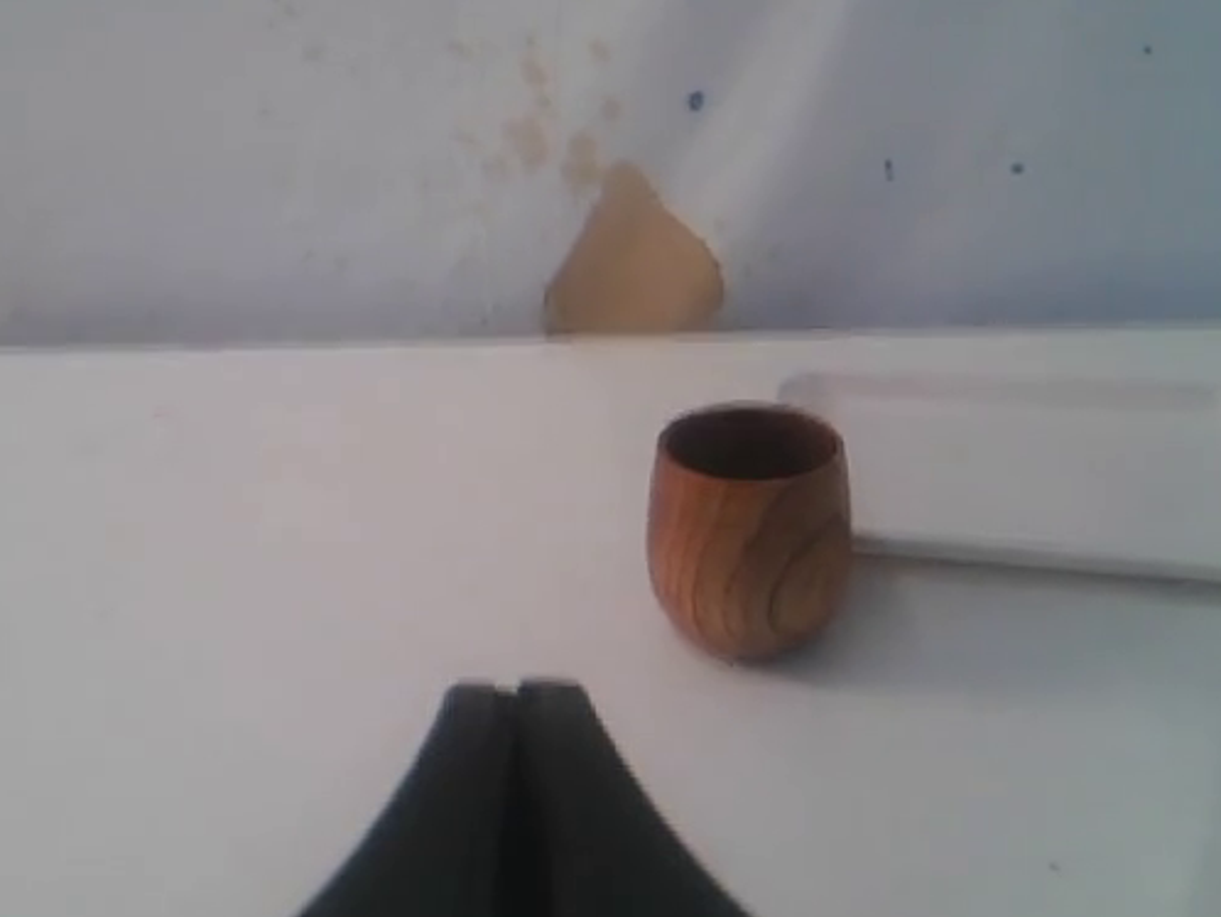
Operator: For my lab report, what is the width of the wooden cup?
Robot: 6.8 cm
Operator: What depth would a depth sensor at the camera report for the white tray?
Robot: 53.4 cm
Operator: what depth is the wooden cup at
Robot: 39.5 cm
